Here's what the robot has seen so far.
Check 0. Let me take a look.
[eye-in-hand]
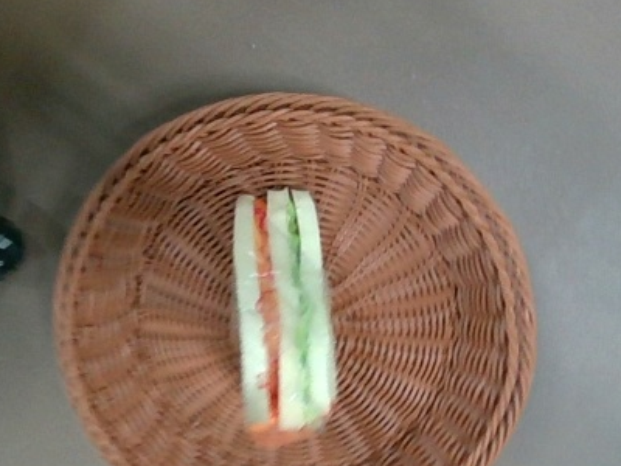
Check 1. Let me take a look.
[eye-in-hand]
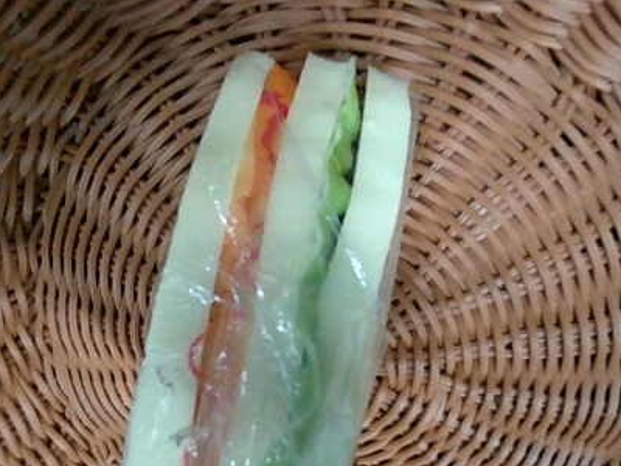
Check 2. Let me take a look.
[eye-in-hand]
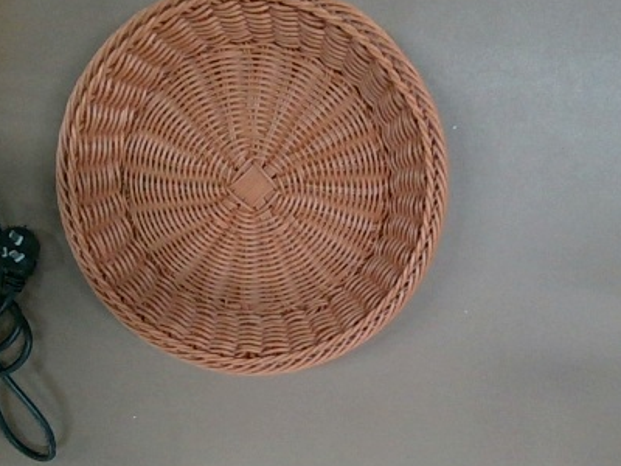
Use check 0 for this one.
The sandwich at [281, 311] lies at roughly 31.7 cm from the camera.
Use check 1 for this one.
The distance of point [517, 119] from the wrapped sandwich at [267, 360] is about 10.3 cm.
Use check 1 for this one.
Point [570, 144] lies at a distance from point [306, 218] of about 9.0 cm.
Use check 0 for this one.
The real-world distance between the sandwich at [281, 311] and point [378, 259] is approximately 9.3 cm.
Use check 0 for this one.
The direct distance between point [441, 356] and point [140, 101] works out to 26.0 cm.
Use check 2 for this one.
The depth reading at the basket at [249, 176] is 48.9 cm.
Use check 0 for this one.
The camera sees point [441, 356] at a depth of 39.5 cm.
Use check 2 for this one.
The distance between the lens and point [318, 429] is 54.8 cm.
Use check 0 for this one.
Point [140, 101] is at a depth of 40.3 cm.
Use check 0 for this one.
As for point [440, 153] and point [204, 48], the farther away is point [204, 48].
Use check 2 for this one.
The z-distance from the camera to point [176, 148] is 48.8 cm.
